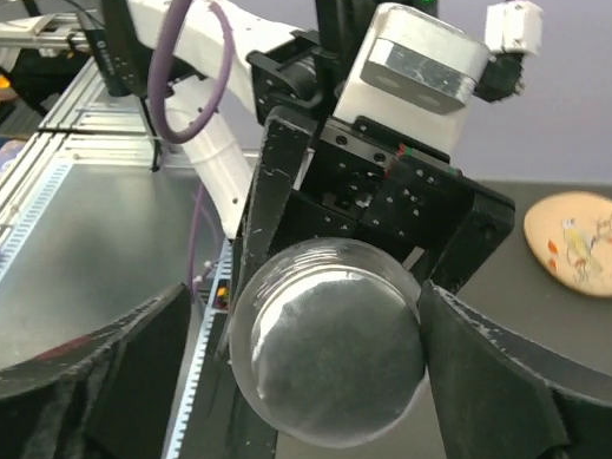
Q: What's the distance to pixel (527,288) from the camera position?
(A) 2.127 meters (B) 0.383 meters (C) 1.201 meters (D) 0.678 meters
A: D
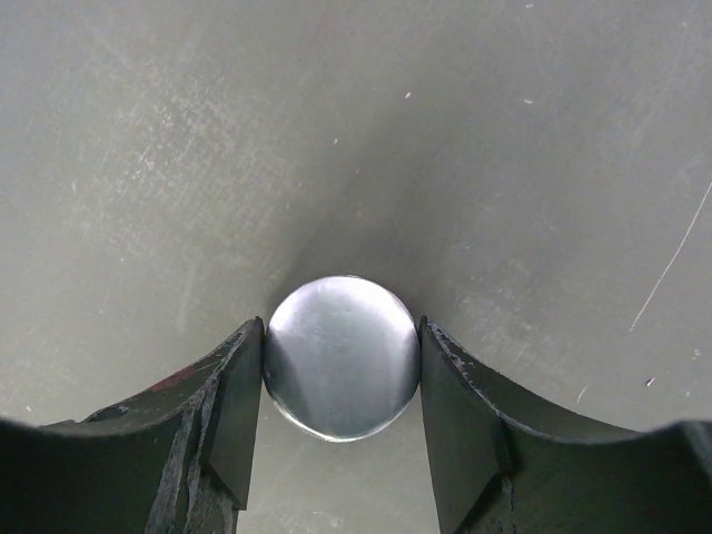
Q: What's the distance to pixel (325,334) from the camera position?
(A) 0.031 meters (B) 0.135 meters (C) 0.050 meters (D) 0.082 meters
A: B
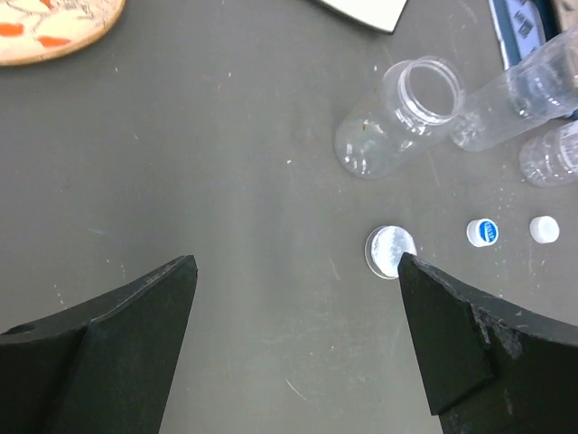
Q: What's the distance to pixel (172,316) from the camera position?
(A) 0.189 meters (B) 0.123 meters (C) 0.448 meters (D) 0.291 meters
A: B
